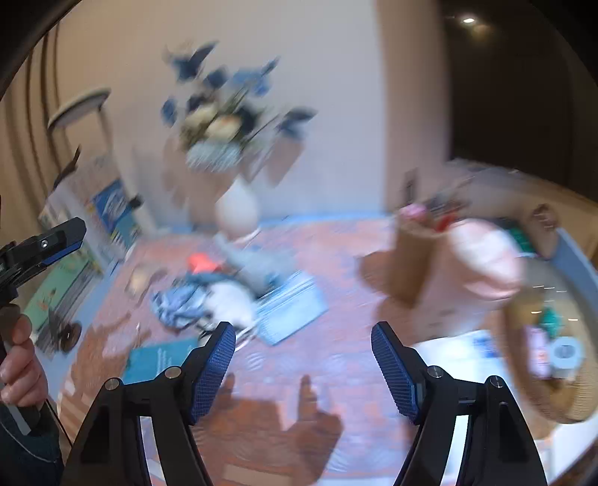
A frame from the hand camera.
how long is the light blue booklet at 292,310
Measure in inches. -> 4.0 inches
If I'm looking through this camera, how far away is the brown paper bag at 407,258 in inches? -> 9.6 inches
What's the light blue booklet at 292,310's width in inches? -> 2.3 inches
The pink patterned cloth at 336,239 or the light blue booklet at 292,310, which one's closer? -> the light blue booklet
